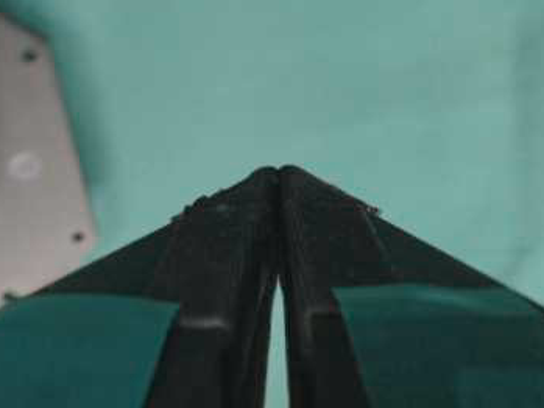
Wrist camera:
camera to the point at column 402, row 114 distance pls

Around 16.0 inches

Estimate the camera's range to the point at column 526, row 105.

Around 16.2 inches

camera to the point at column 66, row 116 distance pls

Around 14.7 inches

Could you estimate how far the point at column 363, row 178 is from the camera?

Around 16.5 inches

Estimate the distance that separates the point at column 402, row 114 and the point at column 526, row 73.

Around 2.1 inches

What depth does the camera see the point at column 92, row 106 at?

Around 15.3 inches

